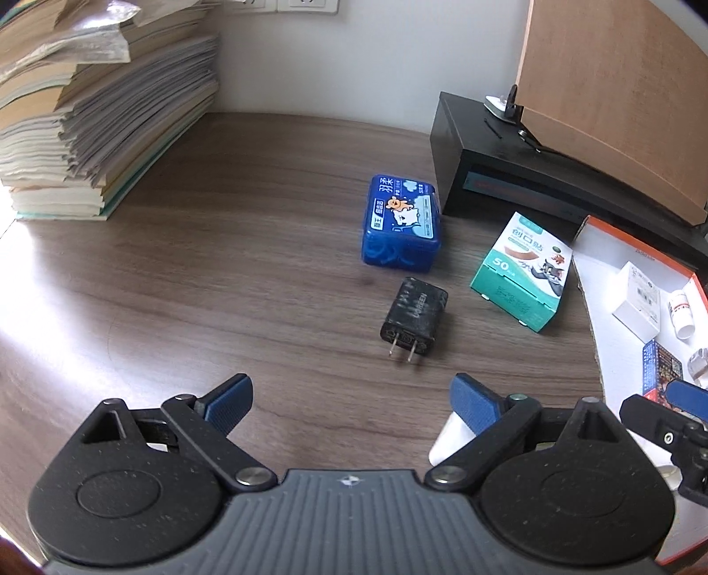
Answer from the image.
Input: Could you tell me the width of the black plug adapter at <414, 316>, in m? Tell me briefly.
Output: 0.033 metres, roughly.
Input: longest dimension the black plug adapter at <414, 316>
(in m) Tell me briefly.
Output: Roughly 0.048 metres.
